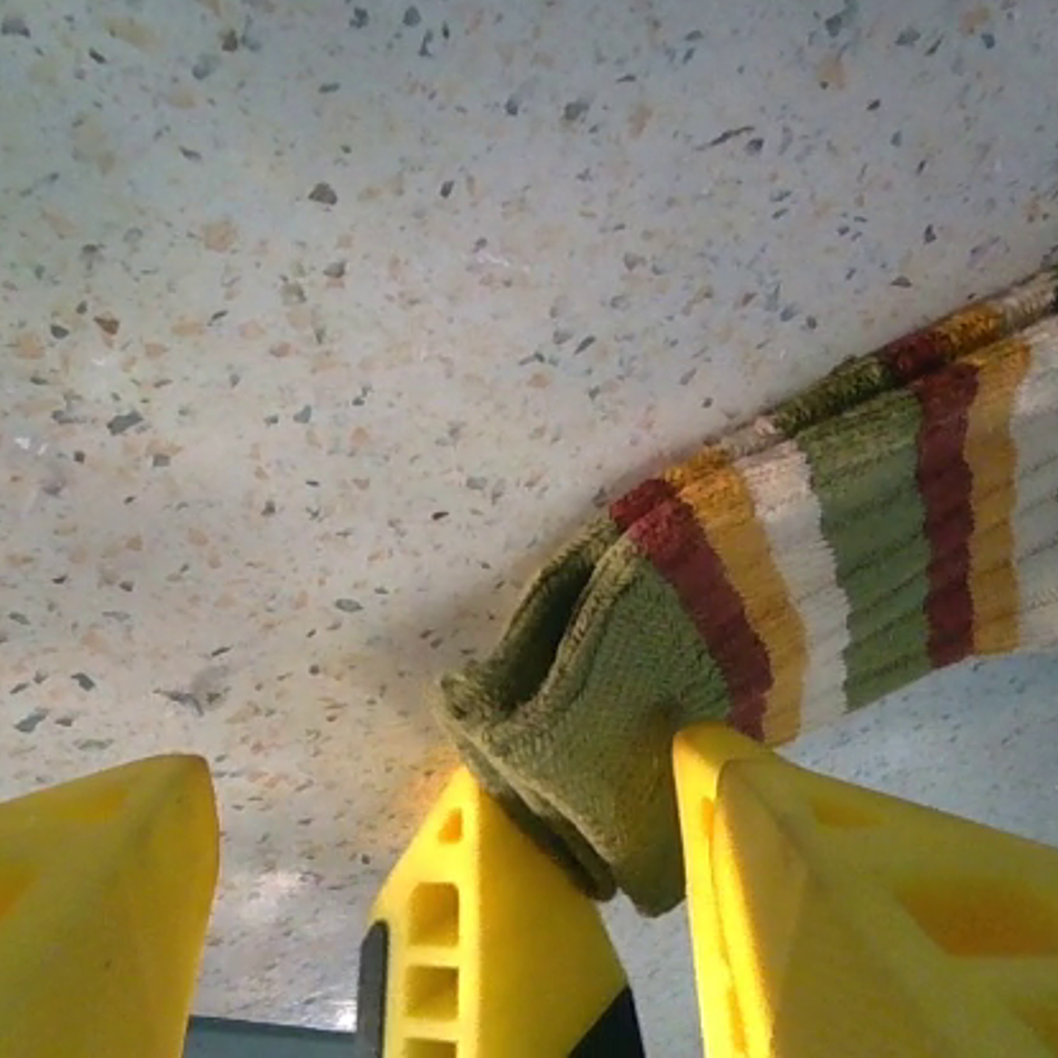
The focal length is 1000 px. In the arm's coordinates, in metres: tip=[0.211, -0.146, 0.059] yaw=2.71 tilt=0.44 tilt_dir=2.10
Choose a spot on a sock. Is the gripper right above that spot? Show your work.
Sock: pixel (1013, 470)
Spot straight below the gripper: (325, 472)
Error right in the picture ≈ 0.112 m
Error up in the picture ≈ -0.025 m
Picture right, in the arm's axes = (cos(yaw), sin(yaw)) = (cos(2.71), sin(2.71)) = (-0.908, 0.418)
Picture up, in the arm's axes = (-sin(yaw), cos(yaw)) = (-0.418, -0.908)
Move = error right * picture right + error up * picture up = 0.112 * (-0.908, 0.418) + (-0.025) * (-0.418, -0.908) = (-0.091, 0.070) m
Target = tip + move = (0.211, -0.146) + (-0.091, 0.070) = (0.120, -0.076) m
Distance to move = sqrt((-0.091)^2 + 0.070^2) = 0.115 m
Lined up (within 0.02 m)? 0.115 >= 0.02, so no
